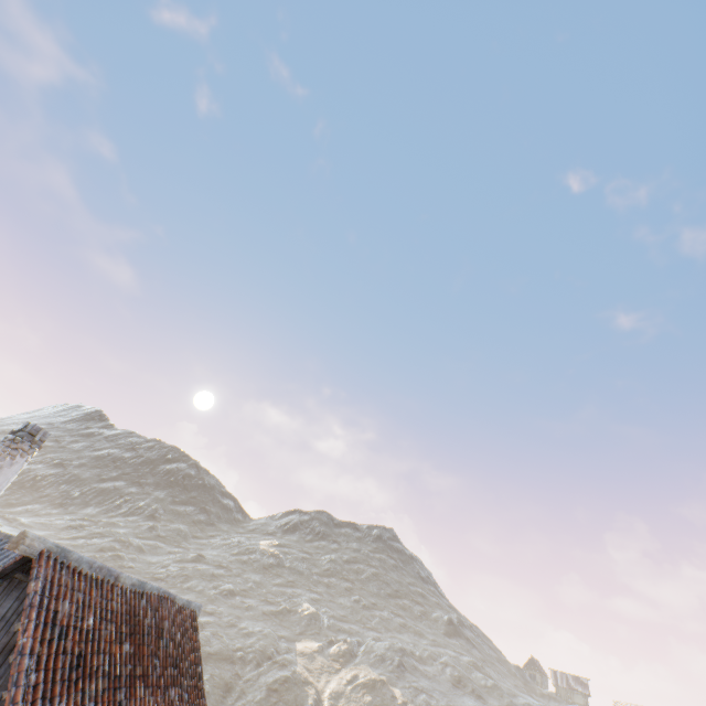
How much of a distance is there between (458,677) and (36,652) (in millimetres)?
65332

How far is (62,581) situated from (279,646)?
167 feet

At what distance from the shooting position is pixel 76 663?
6.46 meters

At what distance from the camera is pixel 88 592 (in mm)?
7363

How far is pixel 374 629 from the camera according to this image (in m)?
61.5

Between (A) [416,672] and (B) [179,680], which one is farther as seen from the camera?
(A) [416,672]

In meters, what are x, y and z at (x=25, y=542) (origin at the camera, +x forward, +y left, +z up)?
(6.16, 5.71, -3.30)

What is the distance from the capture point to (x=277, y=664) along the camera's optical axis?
132 feet

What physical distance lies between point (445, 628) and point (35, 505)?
8950 centimetres

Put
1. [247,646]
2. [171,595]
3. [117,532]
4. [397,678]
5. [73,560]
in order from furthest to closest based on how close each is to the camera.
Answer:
[117,532] → [397,678] → [247,646] → [171,595] → [73,560]

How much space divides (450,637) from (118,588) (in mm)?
86449

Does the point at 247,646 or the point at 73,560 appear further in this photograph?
the point at 247,646

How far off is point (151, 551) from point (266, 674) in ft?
127

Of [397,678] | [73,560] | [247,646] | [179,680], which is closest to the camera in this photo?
[73,560]

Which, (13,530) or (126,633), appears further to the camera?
(13,530)

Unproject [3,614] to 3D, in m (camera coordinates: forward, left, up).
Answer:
(6.05, 5.99, -4.49)

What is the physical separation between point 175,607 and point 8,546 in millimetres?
6391

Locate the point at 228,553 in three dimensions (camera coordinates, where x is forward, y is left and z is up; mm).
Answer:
(74000, 26016, -41972)

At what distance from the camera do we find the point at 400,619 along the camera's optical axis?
70.2 meters

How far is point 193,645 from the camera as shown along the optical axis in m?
11.0

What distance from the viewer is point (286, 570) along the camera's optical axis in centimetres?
7381

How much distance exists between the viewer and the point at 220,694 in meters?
33.1

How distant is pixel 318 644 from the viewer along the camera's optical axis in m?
48.5
